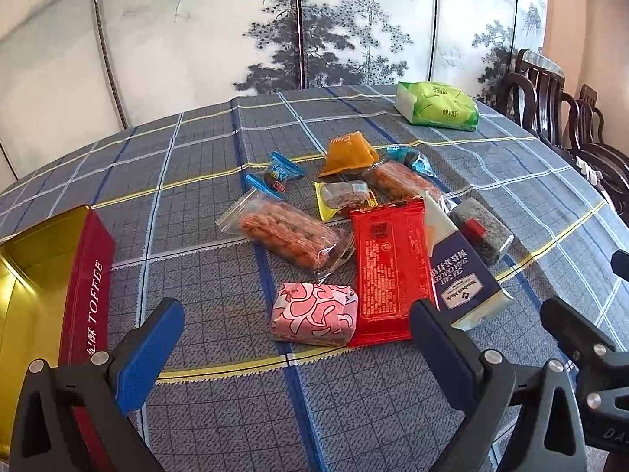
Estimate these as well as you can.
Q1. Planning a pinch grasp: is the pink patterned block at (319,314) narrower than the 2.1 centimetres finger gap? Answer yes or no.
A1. no

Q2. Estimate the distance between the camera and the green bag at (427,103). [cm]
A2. 35.7 centimetres

